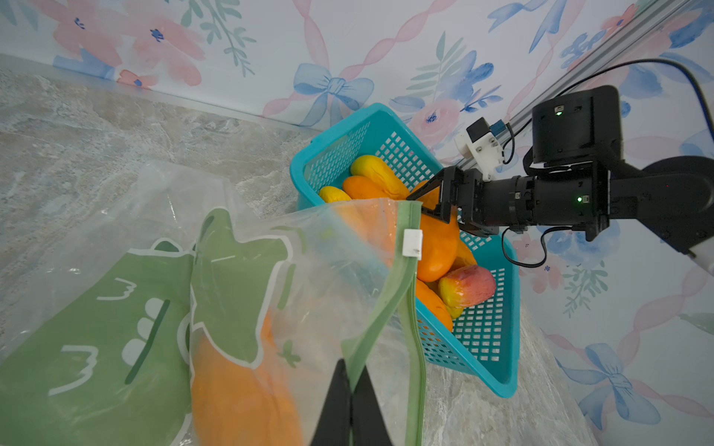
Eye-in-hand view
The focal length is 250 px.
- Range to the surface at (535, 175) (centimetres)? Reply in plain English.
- The distance from the camera to the surface at (535, 175) is 28.0 cm.
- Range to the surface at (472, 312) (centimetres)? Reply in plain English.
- The distance from the camera to the surface at (472, 312) is 40.7 cm.
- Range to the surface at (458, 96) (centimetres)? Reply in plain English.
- The distance from the camera to the surface at (458, 96) is 53.3 cm.
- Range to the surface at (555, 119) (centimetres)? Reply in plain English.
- The distance from the camera to the surface at (555, 119) is 24.8 cm.
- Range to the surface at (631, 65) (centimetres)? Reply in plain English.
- The distance from the camera to the surface at (631, 65) is 50.8 cm.
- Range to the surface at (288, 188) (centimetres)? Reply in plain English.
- The distance from the camera to the surface at (288, 188) is 37.1 cm.
